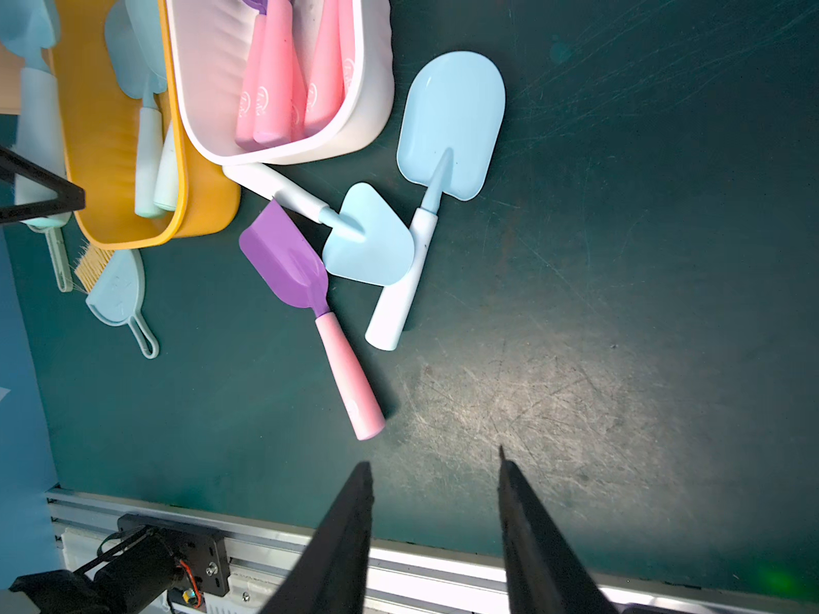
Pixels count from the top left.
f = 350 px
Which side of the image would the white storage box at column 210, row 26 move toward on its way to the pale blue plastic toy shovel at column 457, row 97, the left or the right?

Right.

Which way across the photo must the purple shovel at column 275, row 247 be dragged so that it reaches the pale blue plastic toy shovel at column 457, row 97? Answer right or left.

Right.

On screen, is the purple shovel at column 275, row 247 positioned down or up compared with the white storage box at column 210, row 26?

Down.

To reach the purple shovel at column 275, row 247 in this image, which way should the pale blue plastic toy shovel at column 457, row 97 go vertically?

Down.

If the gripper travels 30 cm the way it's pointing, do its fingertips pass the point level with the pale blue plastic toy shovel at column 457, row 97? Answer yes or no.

Yes.

